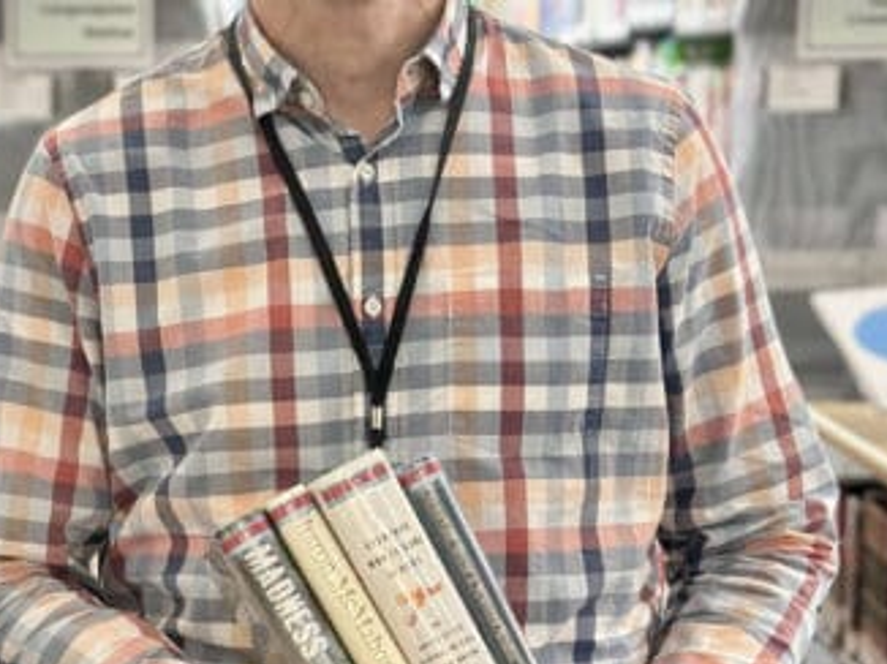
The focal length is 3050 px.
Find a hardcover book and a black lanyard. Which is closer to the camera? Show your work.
Hardcover book: at (439, 640), depth ~ 172.4 cm
Black lanyard: at (325, 251), depth ~ 189.9 cm
Comparison: 172.4 < 189.9
Answer: hardcover book
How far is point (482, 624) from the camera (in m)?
1.732
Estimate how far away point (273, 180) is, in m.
1.914
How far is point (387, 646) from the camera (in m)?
1.727
